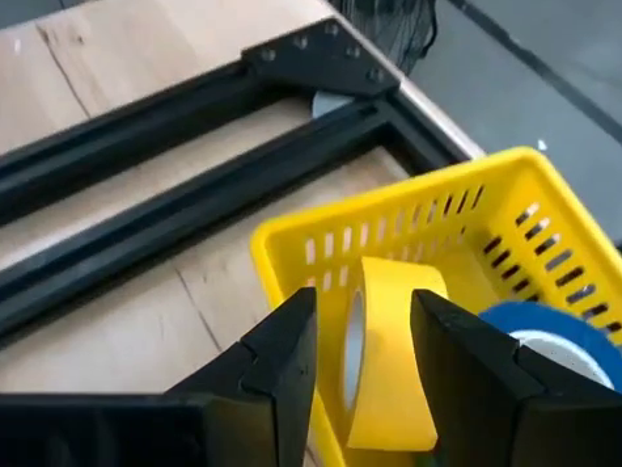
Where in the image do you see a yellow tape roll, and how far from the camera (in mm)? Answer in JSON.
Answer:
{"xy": [389, 350], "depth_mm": 116}

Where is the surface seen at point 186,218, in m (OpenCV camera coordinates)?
(-0.053, -0.006, 0.183)

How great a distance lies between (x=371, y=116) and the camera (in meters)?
0.212

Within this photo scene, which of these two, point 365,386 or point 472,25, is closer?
point 365,386

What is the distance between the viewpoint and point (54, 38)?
10.03 inches

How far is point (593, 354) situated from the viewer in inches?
4.96

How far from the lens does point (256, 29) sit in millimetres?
266

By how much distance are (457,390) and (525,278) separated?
115mm

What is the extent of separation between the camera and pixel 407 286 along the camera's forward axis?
126 mm

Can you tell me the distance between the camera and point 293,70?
21.7cm

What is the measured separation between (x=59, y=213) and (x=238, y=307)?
95mm

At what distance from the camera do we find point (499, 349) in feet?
0.230

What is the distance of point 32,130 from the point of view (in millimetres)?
222

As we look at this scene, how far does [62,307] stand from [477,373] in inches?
6.44

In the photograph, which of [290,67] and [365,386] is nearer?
[365,386]

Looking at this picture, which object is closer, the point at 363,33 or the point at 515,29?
the point at 363,33

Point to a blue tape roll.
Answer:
(553, 350)

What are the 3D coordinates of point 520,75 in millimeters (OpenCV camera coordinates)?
(769, -579, 1528)

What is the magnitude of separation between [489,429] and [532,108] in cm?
164.4
